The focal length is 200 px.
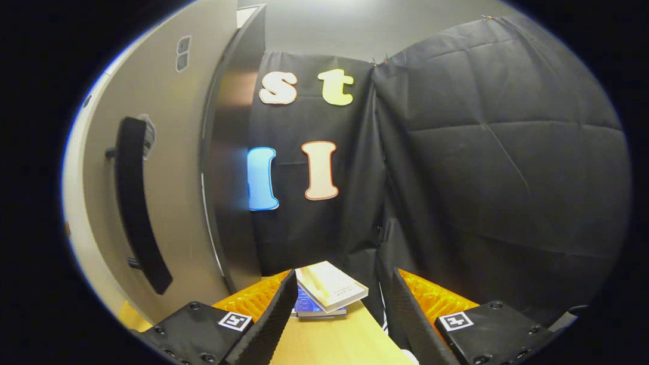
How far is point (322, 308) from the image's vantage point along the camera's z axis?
0.46 meters

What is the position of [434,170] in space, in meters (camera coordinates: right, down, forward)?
(0.359, -0.051, 0.548)

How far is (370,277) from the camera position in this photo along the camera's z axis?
2.765 ft

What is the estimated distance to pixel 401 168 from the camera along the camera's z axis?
0.72m

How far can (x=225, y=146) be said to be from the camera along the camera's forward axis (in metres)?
0.34

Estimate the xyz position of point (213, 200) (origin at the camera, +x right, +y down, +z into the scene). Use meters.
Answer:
(-0.190, 0.030, 0.284)

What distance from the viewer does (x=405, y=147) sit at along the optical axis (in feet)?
2.23

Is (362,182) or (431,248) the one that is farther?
(362,182)

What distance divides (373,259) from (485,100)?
2.966ft

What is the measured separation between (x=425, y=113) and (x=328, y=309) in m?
0.79

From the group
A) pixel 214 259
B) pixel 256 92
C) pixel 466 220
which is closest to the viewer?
pixel 214 259

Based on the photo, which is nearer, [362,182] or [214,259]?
[214,259]

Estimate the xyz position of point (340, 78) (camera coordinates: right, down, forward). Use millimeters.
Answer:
(64, -604, 835)

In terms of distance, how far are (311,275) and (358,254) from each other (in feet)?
1.18

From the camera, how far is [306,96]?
798mm

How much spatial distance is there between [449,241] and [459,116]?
459mm

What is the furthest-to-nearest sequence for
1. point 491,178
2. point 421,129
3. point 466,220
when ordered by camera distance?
point 421,129
point 466,220
point 491,178

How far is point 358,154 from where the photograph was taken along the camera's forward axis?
86.8cm

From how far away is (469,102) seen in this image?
15.29 inches

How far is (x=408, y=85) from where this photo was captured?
2.020 feet

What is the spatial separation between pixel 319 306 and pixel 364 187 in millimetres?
605

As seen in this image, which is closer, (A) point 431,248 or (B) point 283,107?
(A) point 431,248

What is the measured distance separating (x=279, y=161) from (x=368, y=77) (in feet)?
2.27
